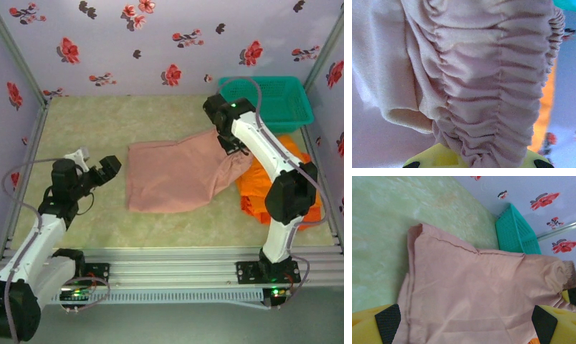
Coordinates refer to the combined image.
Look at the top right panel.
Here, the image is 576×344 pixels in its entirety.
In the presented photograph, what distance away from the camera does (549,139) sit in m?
0.447

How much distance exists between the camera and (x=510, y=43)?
0.190 feet

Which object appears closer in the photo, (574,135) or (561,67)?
(574,135)

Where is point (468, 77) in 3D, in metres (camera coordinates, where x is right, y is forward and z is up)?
(0.002, 0.063, 0.002)

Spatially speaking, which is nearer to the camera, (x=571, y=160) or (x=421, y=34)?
(x=421, y=34)

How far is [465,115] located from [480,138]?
1.1 centimetres

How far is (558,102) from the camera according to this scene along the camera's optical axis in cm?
43.1

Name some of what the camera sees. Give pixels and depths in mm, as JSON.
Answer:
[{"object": "gathered waistband", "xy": [480, 61], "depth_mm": 61}]

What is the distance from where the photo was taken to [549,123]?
1.475 feet

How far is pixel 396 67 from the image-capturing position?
8.1 centimetres

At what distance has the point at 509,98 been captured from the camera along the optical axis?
61 mm

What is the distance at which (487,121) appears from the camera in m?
0.064

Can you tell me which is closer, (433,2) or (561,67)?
(433,2)

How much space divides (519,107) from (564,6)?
323 millimetres

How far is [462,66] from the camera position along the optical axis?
6.3cm

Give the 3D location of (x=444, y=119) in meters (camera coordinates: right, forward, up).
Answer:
(-0.009, 0.074, -0.016)

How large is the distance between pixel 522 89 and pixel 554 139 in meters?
0.464

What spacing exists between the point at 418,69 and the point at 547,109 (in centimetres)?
30.1
